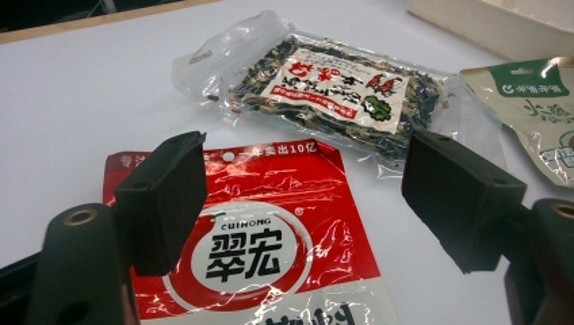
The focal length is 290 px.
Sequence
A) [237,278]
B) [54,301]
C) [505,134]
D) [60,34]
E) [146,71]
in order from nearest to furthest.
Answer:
[54,301]
[237,278]
[505,134]
[146,71]
[60,34]

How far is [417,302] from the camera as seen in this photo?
16.3cm

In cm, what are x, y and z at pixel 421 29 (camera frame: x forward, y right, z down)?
(40.8, 19.1, -18.6)

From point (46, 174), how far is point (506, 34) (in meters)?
0.481

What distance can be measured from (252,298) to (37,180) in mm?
169

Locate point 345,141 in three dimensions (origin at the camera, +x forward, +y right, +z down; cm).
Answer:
(22.3, 4.6, -1.6)

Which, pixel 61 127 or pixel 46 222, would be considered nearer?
pixel 46 222

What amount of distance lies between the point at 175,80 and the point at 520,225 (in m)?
0.231

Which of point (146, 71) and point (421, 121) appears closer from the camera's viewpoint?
point (421, 121)

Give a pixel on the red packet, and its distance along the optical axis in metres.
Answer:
[263, 230], 0.178 metres

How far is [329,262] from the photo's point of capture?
171mm

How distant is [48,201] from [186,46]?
21.7 centimetres

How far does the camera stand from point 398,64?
0.316 metres

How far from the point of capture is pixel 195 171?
0.314 ft

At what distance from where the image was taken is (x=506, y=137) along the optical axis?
10.50 inches

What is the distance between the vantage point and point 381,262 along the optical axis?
17.7 cm

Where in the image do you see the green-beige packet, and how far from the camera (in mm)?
(538,114), 281 mm

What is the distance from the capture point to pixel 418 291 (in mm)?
167

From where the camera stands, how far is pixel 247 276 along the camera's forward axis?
0.533ft
